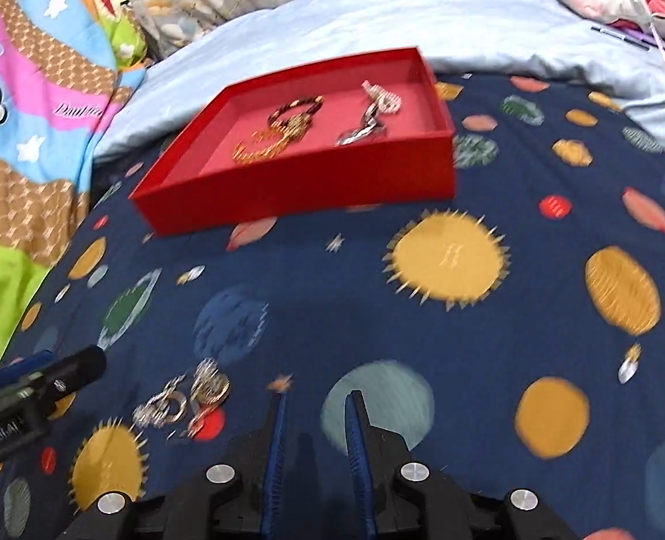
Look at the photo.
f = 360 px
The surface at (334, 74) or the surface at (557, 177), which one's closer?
the surface at (557, 177)
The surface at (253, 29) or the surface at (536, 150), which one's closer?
the surface at (536, 150)
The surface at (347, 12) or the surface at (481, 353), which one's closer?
the surface at (481, 353)
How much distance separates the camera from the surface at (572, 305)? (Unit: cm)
16 centimeters
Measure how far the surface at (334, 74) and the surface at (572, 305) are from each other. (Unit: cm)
36 centimeters
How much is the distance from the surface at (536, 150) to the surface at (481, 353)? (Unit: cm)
20 centimeters
